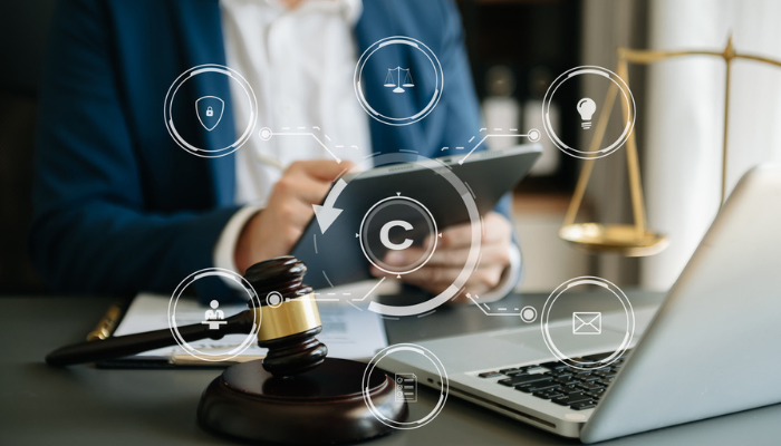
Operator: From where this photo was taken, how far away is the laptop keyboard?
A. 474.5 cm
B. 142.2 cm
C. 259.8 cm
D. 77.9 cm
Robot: D. 77.9 cm
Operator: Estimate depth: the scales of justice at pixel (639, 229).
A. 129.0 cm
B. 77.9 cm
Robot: A. 129.0 cm
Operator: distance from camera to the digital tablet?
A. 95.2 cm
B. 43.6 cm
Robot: A. 95.2 cm
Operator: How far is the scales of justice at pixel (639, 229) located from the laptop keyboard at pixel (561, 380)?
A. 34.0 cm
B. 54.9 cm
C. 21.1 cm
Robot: B. 54.9 cm
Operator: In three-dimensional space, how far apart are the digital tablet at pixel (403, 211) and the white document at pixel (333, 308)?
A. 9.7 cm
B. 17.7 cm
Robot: B. 17.7 cm
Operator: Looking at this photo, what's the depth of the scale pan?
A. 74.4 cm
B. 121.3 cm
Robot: B. 121.3 cm
